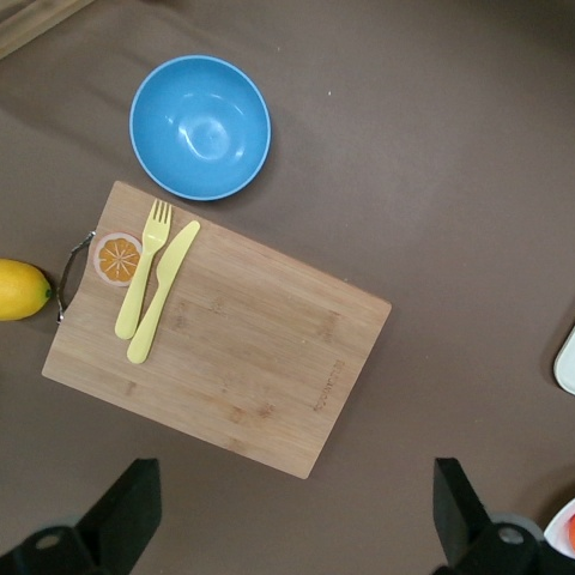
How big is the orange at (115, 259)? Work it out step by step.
Real span ≈ 5.7 cm
Edges: (108, 281), (124, 233)
Apparent span = √((124 - 108)² + (281 - 233)²) = 51 px
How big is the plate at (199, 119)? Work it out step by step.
Real span ≈ 13.6 cm
Edges: (200, 55), (200, 199)
Apparent span = 199 - 55 = 144 px
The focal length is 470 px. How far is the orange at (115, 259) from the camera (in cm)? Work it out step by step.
Depth = focal length · real span / apparent span = 470 · 5.7 / 51 = 52.5 cm
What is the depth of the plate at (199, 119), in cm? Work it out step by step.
Depth = focal length · real span / apparent span = 470 · 13.6 / 144 = 44.4 cm
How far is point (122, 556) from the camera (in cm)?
12.3
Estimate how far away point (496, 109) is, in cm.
51.2
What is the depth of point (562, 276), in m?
0.549
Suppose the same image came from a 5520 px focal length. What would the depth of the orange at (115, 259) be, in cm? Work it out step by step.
Depth = focal length · real span / apparent span = 5520 · 5.7 / 51 = 616.9 cm
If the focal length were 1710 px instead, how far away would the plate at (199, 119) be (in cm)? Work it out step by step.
Depth = focal length · real span / apparent span = 1710 · 13.6 / 144 = 161.5 cm
